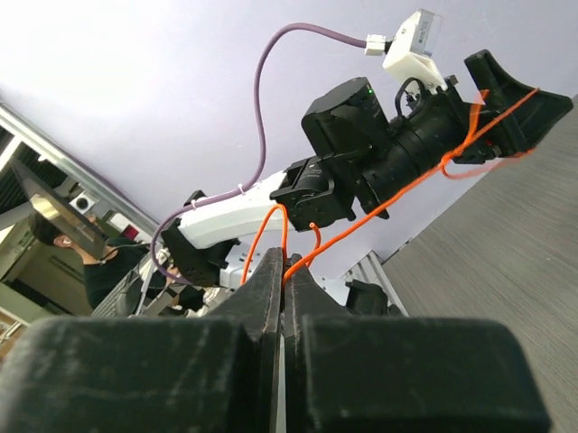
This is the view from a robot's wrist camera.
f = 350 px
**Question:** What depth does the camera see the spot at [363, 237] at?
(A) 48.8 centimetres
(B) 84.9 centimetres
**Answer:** B

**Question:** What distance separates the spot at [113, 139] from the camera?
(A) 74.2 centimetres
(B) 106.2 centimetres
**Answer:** A

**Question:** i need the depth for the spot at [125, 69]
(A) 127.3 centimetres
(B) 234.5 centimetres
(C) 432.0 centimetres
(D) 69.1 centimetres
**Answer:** D

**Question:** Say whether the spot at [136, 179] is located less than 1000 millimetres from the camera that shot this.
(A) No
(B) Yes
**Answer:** B

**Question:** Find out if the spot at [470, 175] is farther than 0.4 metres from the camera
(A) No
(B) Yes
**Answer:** B

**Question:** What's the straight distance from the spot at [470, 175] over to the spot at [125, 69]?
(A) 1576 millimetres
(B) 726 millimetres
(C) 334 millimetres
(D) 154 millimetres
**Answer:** B

